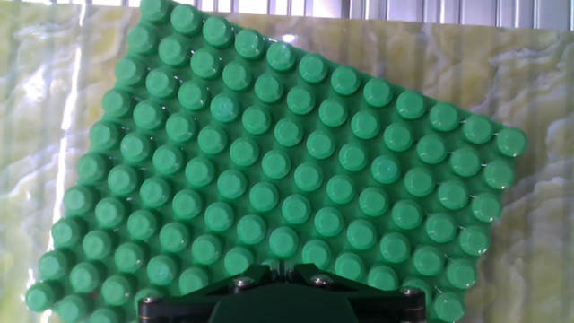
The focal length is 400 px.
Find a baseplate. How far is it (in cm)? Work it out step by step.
Position in the image: (267, 158)
Edges: (89, 149), (464, 291)
Apparent span = sqrt((464 - 89)^2 + (291 - 149)^2) = 401 px
Actual span ≈ 37.0 cm
Depth = focal length * actual span / apparent span = 400 * 37.0 / 401 = 36.9 cm
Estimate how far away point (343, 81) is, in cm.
37.0
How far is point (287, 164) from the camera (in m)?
0.370
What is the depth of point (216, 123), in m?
0.380
